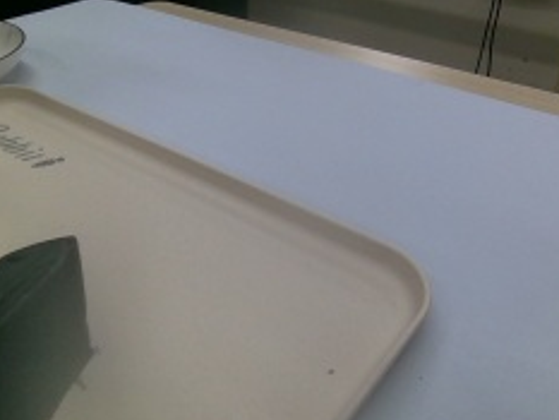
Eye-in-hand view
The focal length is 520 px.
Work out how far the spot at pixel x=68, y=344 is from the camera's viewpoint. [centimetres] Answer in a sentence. The spot at pixel x=68, y=344 lies at roughly 8.2 centimetres from the camera.
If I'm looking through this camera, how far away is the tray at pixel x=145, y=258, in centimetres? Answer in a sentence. Judging by eye, the tray at pixel x=145, y=258 is 25.7 centimetres from the camera.
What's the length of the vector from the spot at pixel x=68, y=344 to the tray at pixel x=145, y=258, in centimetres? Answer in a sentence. Between the spot at pixel x=68, y=344 and the tray at pixel x=145, y=258, the distance is 17.8 centimetres.
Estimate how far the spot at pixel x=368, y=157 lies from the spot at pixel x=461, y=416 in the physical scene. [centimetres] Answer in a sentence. A straight line from the spot at pixel x=461, y=416 to the spot at pixel x=368, y=157 would be 18.9 centimetres long.
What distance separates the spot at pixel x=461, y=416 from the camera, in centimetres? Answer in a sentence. Measured from the camera, the spot at pixel x=461, y=416 is 18.7 centimetres away.
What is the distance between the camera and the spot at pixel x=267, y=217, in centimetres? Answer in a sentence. Measured from the camera, the spot at pixel x=267, y=217 is 28.2 centimetres away.
